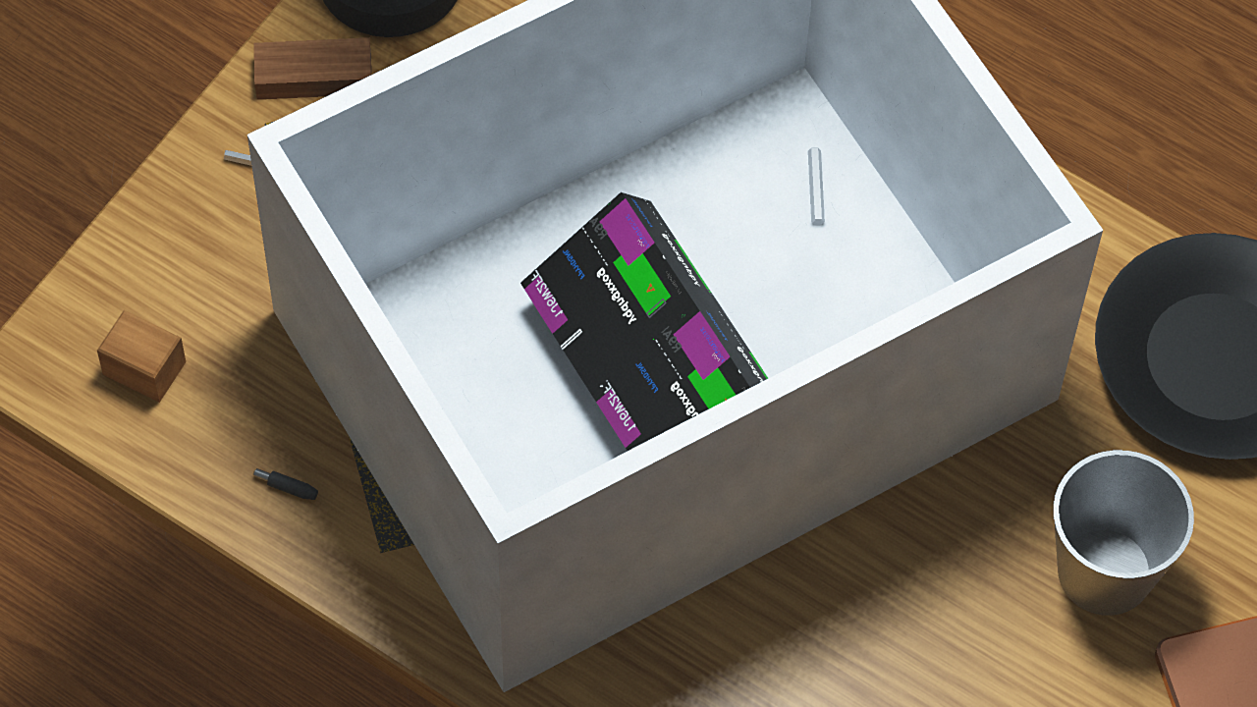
**Quick one: depth of the point at <895, 201> in feet? No need to be exact. Digits only.**
8

**Find the depth of the box at <640, 322>. Answer in feet. No need to be exact. Digits only.**
8

**How far away does the block at <141, 355> sit from the point where this was shot in feet? No need to be exact. Digits only.**
8

**Is the cup at <1119, 529> in excess of 10 feet from the lens? Answer yes or no.**
No.

**how far away is the point at <191, 537> from the box at <640, 322>
Answer in feet. No need to be exact. Digits only.**
1

**Compute the depth of the point at <737, 341> in camera coordinates. Answer in feet. No need to be exact. Digits only.**
8

